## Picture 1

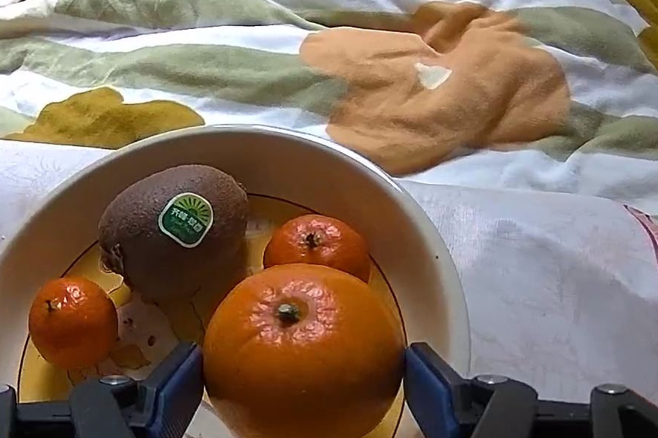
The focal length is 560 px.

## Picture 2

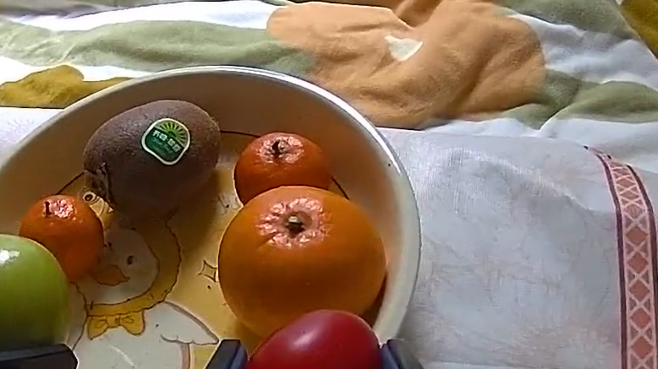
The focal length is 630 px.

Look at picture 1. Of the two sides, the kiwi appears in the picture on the left.
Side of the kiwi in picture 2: left.
